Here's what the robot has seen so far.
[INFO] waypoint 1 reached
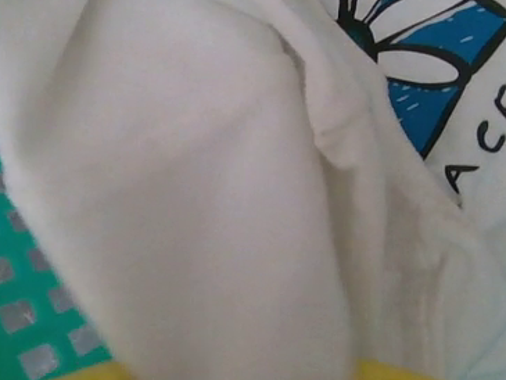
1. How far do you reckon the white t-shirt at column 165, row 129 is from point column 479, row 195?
roughly 11.0 centimetres
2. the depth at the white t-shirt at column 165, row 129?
roughly 9.6 centimetres
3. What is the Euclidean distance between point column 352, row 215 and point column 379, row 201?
roughly 0.6 centimetres
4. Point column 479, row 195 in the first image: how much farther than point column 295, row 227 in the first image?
roughly 7.1 centimetres
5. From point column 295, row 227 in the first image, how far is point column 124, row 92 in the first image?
roughly 3.9 centimetres
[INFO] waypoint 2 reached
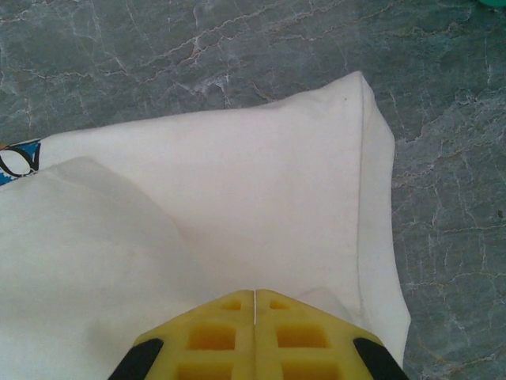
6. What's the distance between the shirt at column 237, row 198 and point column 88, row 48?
roughly 14.5 centimetres
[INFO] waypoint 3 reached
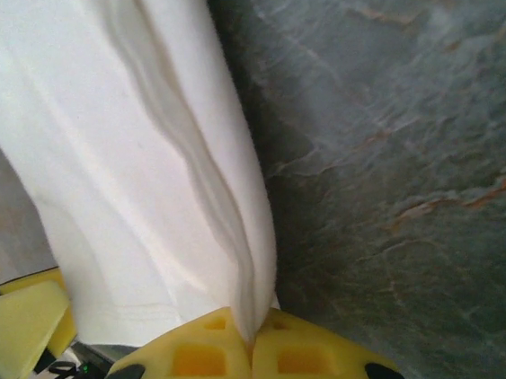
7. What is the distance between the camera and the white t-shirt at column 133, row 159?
roughly 10.8 centimetres
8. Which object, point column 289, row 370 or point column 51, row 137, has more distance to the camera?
point column 51, row 137
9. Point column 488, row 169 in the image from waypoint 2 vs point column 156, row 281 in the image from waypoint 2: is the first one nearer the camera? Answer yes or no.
no
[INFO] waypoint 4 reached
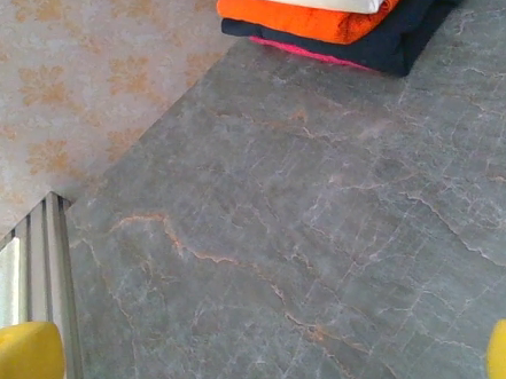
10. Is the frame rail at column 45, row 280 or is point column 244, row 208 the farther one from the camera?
the frame rail at column 45, row 280
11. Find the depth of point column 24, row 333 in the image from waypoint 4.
roughly 8.6 centimetres
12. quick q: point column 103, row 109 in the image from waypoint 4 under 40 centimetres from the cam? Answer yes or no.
no
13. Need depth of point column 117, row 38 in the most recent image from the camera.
roughly 50.9 centimetres
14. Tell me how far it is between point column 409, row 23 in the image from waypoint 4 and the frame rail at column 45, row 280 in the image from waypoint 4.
roughly 43.3 centimetres
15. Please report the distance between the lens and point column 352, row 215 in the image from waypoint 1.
roughly 11.4 centimetres
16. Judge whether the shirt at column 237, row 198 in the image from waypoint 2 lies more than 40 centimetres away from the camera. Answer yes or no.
no
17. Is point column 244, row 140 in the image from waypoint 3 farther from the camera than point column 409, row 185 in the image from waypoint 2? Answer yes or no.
no
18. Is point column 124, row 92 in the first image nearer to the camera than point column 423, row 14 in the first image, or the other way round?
point column 124, row 92 in the first image
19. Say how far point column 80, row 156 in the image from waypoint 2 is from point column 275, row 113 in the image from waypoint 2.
roughly 11.7 centimetres
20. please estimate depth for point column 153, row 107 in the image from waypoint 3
roughly 8.9 centimetres
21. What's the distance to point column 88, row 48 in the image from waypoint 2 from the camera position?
roughly 20.6 centimetres
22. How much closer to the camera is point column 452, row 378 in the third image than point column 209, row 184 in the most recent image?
32.3 centimetres
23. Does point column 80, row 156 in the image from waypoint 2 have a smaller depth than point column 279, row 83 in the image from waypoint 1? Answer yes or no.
no
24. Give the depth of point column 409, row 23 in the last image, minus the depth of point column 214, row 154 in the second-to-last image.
21.6 centimetres
